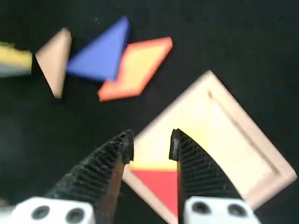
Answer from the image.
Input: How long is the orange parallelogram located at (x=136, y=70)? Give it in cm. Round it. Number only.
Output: 6
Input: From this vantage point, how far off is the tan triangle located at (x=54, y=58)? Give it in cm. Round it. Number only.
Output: 18
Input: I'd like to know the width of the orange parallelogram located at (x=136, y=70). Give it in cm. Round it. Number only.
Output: 3
